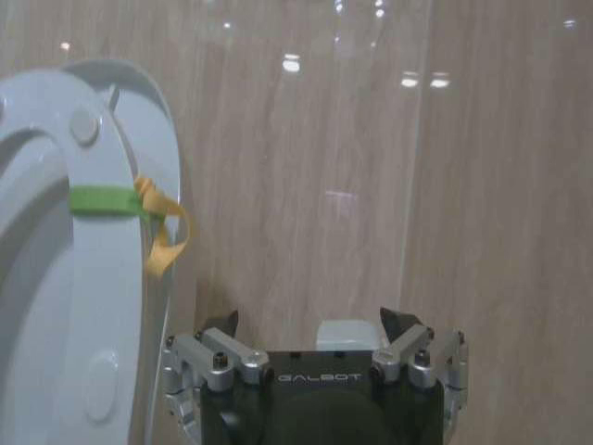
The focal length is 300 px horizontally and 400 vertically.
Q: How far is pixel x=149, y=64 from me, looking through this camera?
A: 70.5 centimetres
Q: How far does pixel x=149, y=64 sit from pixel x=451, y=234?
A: 69.3 centimetres
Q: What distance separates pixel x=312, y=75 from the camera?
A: 67.8 centimetres
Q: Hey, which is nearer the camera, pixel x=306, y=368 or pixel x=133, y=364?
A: pixel x=306, y=368
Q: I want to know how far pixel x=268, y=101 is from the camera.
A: 68.4 centimetres
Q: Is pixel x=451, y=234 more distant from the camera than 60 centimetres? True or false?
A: false
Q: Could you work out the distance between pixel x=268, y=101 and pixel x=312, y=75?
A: 10.9 centimetres
